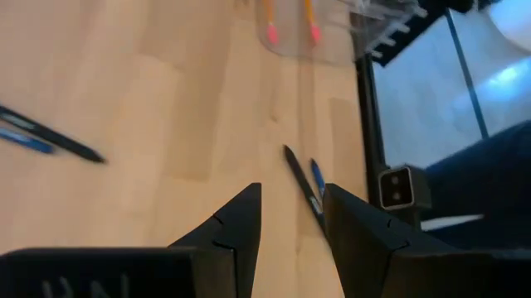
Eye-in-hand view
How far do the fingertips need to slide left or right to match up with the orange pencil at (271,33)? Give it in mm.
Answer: Left 6 mm
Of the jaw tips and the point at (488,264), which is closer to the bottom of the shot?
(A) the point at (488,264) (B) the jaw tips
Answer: A
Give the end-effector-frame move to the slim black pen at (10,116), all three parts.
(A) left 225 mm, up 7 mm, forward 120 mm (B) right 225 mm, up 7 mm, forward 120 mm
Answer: A
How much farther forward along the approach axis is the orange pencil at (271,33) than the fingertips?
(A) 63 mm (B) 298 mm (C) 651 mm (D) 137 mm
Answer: B
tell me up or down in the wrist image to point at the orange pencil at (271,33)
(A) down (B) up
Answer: B
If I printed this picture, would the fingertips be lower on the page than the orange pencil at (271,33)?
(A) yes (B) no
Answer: A
